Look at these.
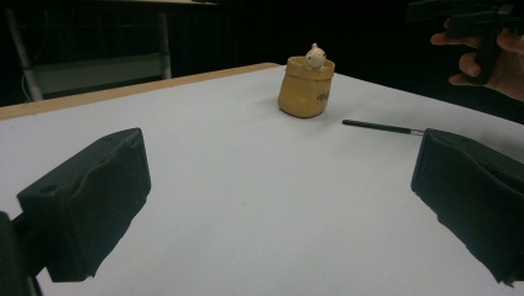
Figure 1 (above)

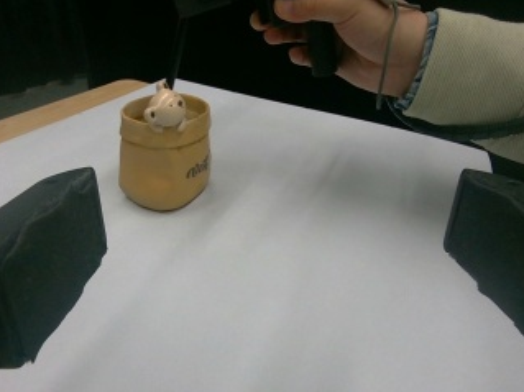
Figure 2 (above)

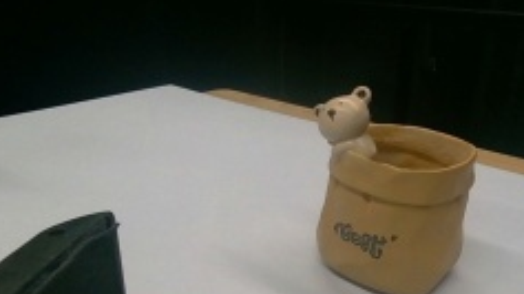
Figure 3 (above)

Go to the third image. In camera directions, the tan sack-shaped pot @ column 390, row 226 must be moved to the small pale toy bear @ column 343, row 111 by 0.9 inches to the left, 2.3 inches up and 0.0 inches forward.
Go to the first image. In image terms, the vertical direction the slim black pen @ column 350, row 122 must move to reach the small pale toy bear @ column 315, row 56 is up.
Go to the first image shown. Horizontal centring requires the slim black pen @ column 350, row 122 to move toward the left.
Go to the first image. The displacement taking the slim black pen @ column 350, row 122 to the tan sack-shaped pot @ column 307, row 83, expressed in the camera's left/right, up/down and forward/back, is 2.8 inches to the left, 2.2 inches up and 0.9 inches back.
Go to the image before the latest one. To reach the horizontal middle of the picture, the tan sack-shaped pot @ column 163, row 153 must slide right.
